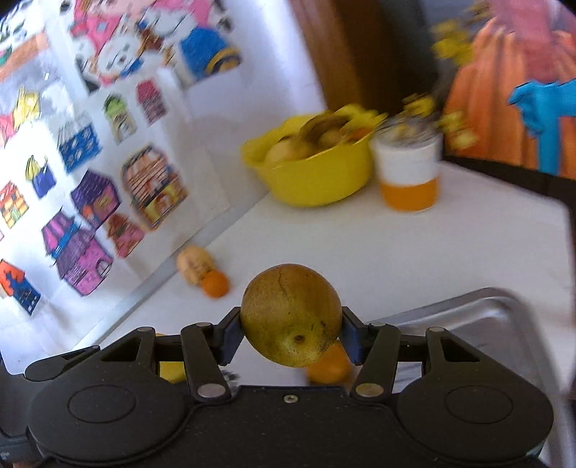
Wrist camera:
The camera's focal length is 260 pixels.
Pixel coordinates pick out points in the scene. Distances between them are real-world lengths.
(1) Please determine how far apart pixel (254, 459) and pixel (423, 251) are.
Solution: About 11.0 inches.
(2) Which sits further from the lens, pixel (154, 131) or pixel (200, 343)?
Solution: Pixel (154, 131).
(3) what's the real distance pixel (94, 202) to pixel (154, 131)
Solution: About 4.8 inches.
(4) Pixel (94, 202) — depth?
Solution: About 10.3 inches.
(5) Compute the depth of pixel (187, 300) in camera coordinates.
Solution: About 13.0 inches.
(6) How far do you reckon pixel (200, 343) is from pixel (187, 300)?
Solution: About 10.8 inches.
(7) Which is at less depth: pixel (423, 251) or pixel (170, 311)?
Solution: Pixel (423, 251).
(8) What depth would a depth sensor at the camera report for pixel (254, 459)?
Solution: About 1.4 inches.
